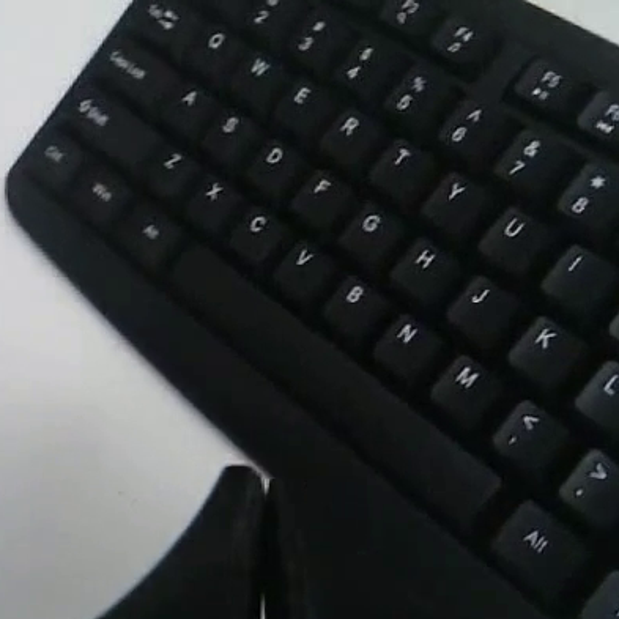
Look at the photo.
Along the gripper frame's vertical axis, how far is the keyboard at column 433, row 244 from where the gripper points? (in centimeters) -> up: 2.6 cm
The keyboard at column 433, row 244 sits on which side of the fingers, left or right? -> right
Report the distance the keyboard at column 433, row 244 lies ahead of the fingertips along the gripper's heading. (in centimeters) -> 10.6 cm
